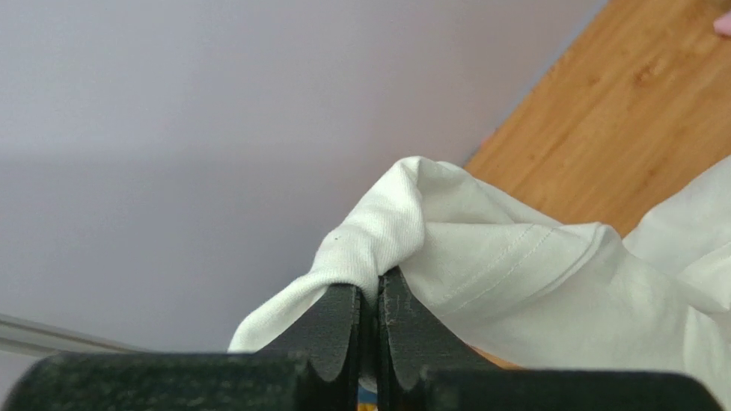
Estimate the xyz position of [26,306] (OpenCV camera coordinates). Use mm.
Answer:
(-439, 130, 632)

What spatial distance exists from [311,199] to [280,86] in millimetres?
186

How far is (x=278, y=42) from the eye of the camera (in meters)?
0.60

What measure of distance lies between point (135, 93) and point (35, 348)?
371 mm

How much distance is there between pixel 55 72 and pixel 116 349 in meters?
0.41

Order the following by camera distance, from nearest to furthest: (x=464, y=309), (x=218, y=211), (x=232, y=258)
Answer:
(x=464, y=309)
(x=218, y=211)
(x=232, y=258)

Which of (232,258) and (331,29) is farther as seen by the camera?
(232,258)

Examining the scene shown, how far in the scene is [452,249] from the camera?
159 millimetres

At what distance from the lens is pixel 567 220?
671 mm

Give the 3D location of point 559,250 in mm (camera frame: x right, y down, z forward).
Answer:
(74, 17, 185)

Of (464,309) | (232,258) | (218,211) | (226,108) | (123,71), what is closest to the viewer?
(464,309)

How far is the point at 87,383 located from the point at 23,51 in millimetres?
589

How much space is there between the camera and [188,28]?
1.791 ft

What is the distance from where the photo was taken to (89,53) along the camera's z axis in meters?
0.52

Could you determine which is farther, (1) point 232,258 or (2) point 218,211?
(1) point 232,258

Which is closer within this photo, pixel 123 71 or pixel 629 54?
pixel 123 71

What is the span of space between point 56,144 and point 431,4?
1.628ft

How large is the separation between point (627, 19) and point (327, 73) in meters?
0.48

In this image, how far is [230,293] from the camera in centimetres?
76.7

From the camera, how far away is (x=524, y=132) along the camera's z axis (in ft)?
2.57

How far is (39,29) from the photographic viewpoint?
48.9 cm

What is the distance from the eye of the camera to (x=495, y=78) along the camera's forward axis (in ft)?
2.54

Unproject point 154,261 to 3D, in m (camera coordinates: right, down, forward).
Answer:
(-0.293, 0.079, 0.679)
